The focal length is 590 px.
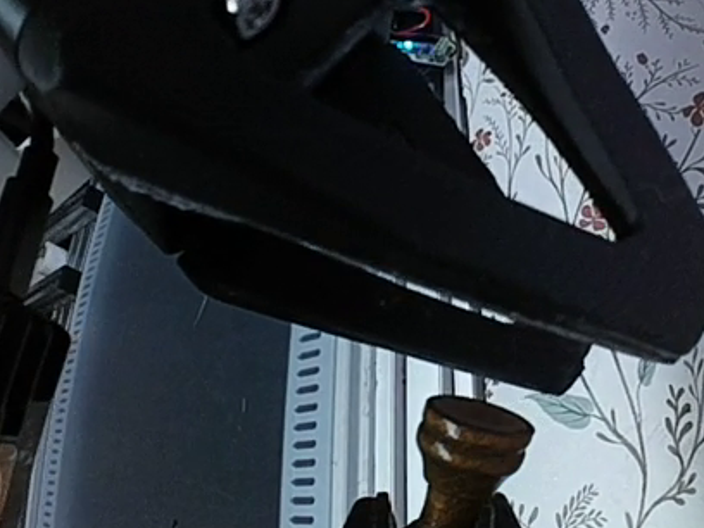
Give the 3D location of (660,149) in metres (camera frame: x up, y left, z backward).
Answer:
(0.014, -0.038, -0.065)

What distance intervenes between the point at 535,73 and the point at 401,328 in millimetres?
51

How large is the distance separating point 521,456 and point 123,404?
46.6 cm

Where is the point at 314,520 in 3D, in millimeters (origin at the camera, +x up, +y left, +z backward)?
(-140, 23, -304)

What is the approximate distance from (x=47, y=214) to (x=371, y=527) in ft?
0.23

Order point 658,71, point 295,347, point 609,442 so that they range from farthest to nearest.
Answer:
point 295,347
point 658,71
point 609,442

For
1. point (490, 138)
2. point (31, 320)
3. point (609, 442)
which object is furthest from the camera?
point (490, 138)

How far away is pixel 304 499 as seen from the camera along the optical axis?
1.031 ft

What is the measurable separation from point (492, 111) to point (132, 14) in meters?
0.31

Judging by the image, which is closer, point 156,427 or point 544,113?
point 544,113

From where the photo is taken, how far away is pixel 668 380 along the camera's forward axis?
0.704 feet

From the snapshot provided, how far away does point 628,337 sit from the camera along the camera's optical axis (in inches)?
2.42

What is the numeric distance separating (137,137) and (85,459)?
53.3 centimetres

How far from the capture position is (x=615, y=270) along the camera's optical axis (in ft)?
0.20

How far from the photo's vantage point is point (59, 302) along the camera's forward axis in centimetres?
66.6

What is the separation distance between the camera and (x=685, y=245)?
2.52 inches

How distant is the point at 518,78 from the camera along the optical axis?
0.239ft

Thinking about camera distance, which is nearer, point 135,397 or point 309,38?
point 309,38

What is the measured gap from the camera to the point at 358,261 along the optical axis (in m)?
0.06

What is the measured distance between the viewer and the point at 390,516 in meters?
0.09

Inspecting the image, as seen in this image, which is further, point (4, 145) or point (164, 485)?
point (164, 485)

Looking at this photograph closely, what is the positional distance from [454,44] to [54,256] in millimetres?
607

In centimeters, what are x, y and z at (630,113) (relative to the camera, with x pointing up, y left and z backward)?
(1.8, -3.4, -6.5)
